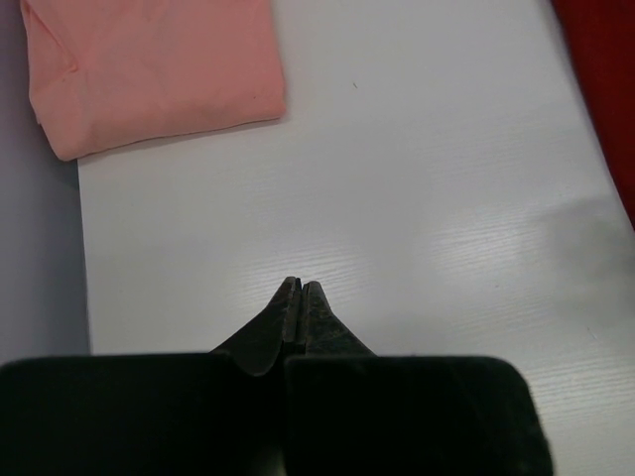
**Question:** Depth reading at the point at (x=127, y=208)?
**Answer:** 36.1 cm

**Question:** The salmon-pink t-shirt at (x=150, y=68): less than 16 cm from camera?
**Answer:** no

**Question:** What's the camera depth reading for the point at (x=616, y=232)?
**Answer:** 33.7 cm

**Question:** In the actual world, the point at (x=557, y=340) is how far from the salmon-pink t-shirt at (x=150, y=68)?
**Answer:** 42.7 cm

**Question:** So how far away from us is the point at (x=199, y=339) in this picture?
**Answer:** 33.6 cm

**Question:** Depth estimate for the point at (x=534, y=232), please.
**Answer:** 34.0 cm

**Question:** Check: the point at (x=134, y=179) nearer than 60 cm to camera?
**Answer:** yes

